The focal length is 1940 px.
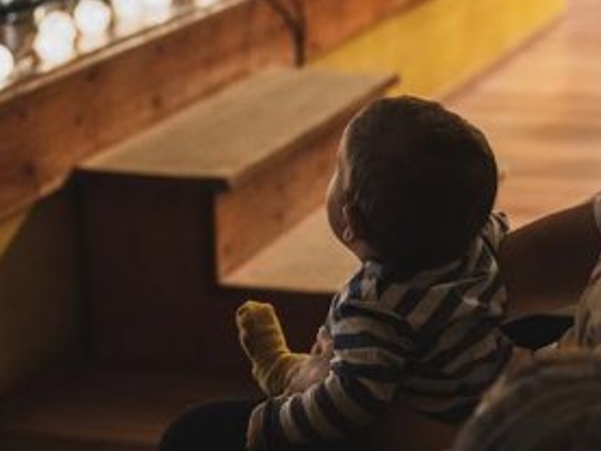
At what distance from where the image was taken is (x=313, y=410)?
5.66ft

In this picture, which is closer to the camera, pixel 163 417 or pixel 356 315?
pixel 356 315

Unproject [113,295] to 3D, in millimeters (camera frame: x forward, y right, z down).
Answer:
(3487, -333, 126)

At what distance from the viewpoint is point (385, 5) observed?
4.98 metres

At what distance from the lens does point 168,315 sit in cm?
346

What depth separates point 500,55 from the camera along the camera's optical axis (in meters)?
6.40

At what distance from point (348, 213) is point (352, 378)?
146mm

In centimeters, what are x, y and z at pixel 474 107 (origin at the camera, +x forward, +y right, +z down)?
(573, 51, -35)

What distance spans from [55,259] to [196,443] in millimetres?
1577

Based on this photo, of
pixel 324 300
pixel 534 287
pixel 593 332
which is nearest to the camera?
pixel 593 332

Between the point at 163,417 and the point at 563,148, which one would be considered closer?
the point at 163,417

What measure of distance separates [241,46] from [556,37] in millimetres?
2941

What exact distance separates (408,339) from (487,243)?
155 millimetres

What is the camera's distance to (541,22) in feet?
22.8

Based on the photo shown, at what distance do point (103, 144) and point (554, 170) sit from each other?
176 centimetres

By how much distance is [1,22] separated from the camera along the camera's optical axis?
12.6ft

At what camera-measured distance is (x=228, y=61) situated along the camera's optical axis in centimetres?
404

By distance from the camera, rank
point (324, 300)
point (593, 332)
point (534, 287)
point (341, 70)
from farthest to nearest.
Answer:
point (341, 70) > point (324, 300) > point (534, 287) > point (593, 332)

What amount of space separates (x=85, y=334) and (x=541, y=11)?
3.75m

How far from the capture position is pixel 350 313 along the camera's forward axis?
1.75 m

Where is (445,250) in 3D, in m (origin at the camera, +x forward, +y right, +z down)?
(1.74, 0.13, 0.02)

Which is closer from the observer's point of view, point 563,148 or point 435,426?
point 435,426

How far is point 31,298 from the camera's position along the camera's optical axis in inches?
132
